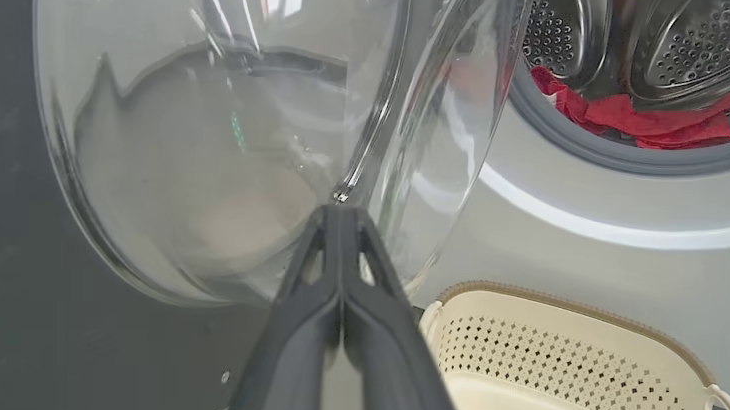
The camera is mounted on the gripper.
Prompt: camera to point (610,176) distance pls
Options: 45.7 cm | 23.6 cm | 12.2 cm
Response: 45.7 cm

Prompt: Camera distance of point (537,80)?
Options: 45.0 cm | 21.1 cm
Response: 45.0 cm

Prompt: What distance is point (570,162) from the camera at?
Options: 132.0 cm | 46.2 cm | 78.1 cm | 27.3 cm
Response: 46.2 cm

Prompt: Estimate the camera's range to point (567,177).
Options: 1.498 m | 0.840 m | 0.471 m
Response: 0.471 m

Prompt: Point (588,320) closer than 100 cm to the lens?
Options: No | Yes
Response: Yes

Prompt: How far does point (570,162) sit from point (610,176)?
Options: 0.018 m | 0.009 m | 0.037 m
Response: 0.037 m

